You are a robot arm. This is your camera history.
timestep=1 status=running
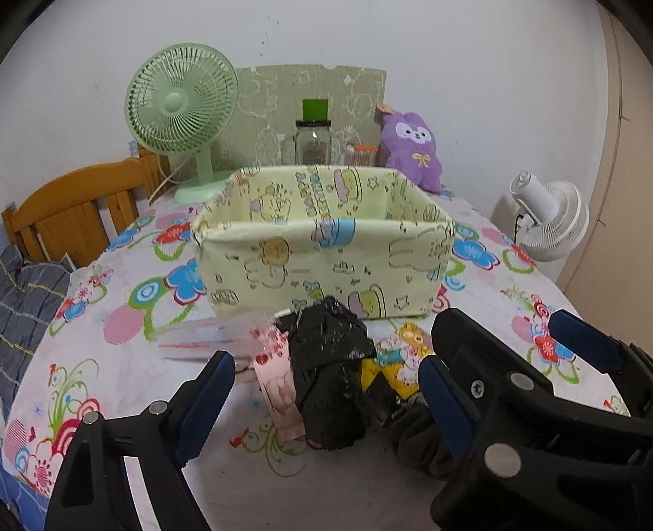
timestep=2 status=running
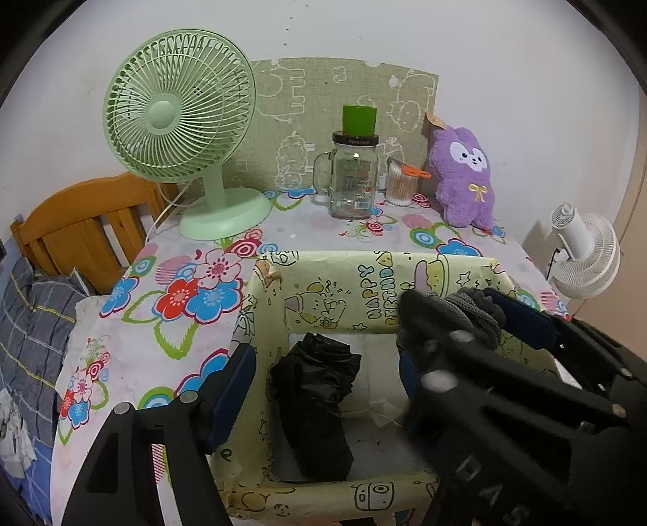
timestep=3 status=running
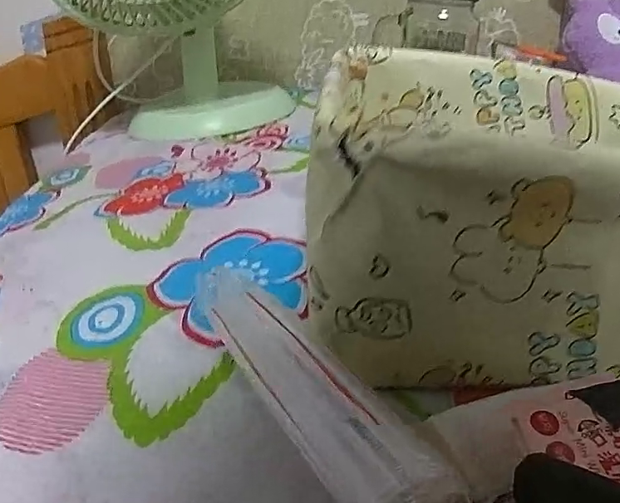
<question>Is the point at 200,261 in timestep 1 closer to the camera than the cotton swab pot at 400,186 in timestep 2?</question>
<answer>yes</answer>
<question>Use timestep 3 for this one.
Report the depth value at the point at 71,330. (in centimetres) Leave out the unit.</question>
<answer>22.5</answer>
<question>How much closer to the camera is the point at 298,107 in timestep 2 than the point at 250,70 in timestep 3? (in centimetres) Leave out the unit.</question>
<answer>22.7</answer>
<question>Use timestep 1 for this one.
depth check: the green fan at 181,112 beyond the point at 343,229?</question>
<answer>yes</answer>
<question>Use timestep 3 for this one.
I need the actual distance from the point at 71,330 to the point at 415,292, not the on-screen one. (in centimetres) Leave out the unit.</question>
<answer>16.6</answer>
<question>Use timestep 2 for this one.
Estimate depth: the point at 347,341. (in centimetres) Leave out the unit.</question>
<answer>20.3</answer>
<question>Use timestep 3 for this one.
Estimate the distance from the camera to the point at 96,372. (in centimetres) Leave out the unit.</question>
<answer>19.8</answer>
